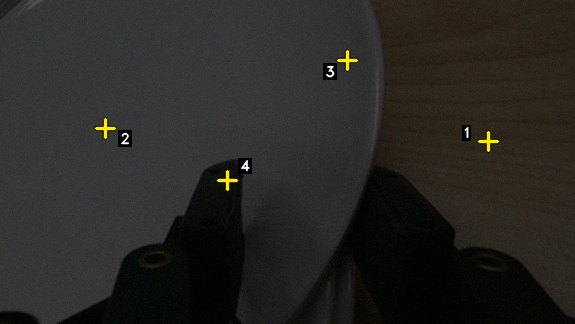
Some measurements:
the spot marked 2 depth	6.6 inches
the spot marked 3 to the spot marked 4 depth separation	0.9 inches
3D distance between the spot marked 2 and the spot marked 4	4.1 inches
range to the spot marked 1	5.3 inches
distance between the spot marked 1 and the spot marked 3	2.2 inches
